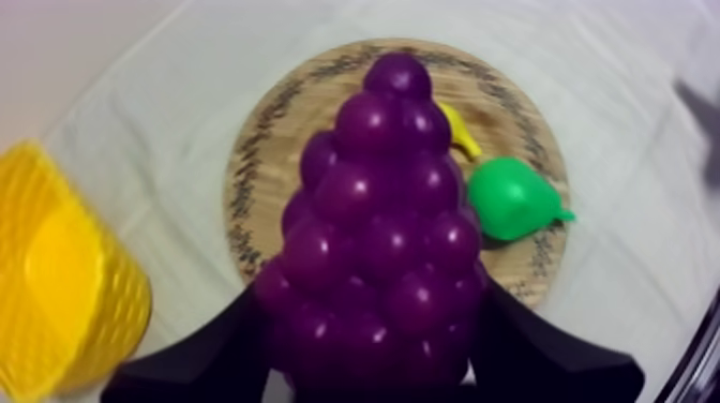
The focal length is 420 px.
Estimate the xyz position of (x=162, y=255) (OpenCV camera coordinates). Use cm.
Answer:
(-20.0, 5.2, 38.4)

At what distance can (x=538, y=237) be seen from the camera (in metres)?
0.35

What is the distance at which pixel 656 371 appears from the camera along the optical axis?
31.4 centimetres

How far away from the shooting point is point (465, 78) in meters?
0.41

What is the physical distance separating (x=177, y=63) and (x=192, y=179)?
162 mm

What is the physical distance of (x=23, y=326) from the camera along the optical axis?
0.32 m

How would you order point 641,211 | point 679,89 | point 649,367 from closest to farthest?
point 649,367 → point 641,211 → point 679,89

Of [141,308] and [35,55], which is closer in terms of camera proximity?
[141,308]

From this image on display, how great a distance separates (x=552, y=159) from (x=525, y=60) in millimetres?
125

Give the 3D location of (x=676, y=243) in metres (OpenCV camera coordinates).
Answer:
(0.341, 0.042, 0.348)

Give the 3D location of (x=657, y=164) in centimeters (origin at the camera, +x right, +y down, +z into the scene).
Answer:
(33.4, -4.5, 37.6)

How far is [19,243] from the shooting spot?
0.37 m

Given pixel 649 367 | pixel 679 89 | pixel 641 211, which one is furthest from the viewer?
pixel 679 89

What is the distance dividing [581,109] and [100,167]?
553 mm

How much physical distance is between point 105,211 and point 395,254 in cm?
42.2

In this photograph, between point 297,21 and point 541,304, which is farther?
point 297,21

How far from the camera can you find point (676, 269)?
34.1cm

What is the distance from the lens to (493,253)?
36.0cm

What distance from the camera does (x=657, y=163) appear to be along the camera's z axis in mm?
376

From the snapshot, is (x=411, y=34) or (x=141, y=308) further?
(x=411, y=34)

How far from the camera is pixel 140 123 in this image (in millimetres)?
432

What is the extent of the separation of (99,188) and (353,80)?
0.32 metres

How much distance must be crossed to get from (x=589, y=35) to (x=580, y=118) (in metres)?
0.13
